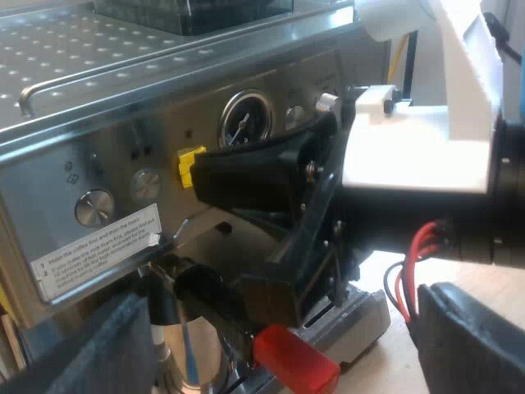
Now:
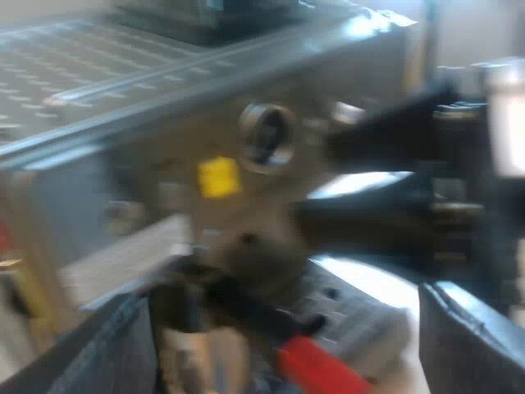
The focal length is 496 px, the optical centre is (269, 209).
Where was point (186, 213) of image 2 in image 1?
[164, 203]
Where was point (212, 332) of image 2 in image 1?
[187, 324]
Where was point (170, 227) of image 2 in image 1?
[147, 218]
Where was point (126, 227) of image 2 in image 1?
[100, 219]
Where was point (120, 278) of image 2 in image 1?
[95, 271]
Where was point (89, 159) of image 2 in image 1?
[58, 149]
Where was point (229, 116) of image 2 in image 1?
[207, 104]
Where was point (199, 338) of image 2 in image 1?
[174, 330]
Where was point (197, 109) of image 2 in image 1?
[174, 97]
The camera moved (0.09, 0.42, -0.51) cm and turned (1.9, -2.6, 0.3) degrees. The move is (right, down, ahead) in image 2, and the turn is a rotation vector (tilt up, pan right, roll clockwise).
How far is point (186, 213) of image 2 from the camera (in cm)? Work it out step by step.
In image 1: (164, 203)
Lens distortion: small
With the camera's turn undone = (164, 203) rotated by (-1.9, 2.6, -0.3) degrees = (187, 220)
Disparity in y = 220 - 213 = 7 px, too small to triangulate
Depth by eye ~ 28.2 cm
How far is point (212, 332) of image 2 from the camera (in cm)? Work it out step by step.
In image 1: (187, 324)
Lens distortion: small
With the camera's turn undone = (187, 324) rotated by (-1.9, 2.6, -0.3) degrees = (210, 341)
Disparity in y = 341 - 332 = 9 px, too small to triangulate
Depth by eye ~ 35.6 cm
